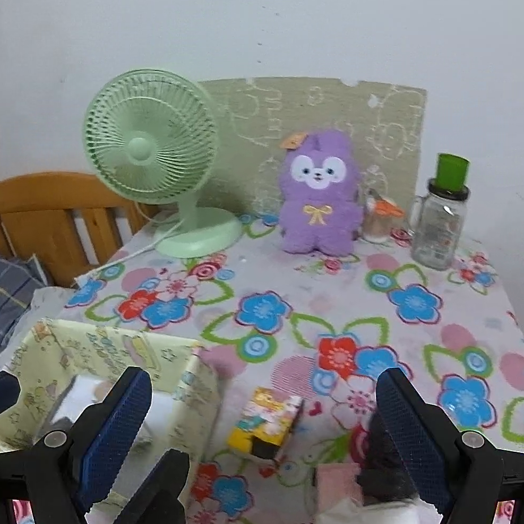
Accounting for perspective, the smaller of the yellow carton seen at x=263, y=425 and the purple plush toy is the yellow carton.
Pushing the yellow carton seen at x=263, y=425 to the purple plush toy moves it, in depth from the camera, farther
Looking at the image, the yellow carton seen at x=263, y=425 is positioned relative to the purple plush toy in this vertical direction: down.
